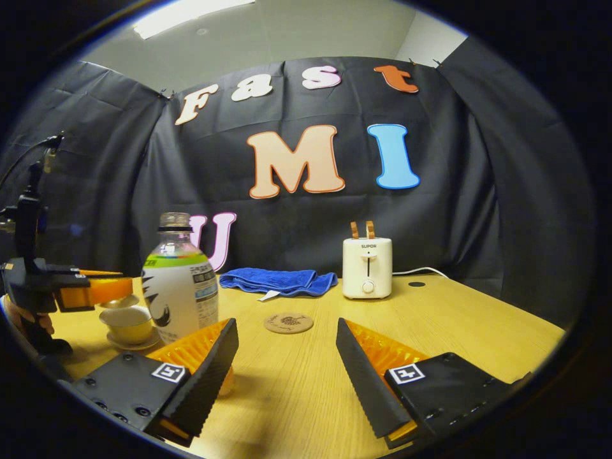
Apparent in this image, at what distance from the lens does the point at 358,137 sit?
76.2 centimetres

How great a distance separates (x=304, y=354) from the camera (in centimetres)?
26.3

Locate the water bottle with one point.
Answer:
(180, 280)

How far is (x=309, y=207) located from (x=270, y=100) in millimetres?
672

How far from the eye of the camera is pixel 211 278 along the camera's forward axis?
0.15 meters

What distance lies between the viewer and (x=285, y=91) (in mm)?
825

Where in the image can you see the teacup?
(127, 323)

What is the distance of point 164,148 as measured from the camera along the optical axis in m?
0.76

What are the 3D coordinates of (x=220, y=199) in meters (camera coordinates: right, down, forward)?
(-0.362, -0.146, 0.810)

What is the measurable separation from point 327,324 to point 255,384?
0.747ft

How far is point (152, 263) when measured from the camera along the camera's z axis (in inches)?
4.60

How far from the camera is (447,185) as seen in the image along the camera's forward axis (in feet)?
2.21

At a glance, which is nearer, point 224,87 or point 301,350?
point 301,350

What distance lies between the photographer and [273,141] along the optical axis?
823 mm

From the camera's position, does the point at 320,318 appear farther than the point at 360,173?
No

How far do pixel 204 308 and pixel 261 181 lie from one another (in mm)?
754

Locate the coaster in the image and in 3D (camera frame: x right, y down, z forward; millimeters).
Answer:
(289, 322), at (-33, 223, 388)

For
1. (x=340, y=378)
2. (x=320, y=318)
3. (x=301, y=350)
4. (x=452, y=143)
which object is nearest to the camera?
(x=340, y=378)

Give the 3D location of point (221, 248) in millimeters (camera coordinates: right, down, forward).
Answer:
(-363, 94, 823)

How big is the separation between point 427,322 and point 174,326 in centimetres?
42.0

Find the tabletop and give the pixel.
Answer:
[457, 325]
